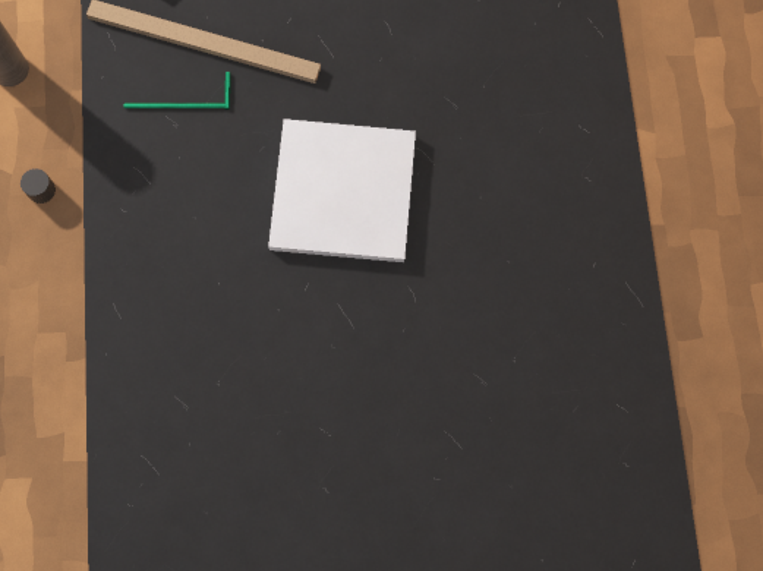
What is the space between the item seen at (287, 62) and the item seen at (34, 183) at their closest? 11.4cm.
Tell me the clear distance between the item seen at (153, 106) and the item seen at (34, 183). 6.6cm.
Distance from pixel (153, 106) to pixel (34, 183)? 9.2cm.
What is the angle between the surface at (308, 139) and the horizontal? 0°.
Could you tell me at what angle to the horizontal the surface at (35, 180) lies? 0°.
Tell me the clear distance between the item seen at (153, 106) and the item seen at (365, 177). 3.8cm.
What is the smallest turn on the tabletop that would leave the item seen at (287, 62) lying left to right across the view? 16°.
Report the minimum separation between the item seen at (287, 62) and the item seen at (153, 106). 1.0cm.
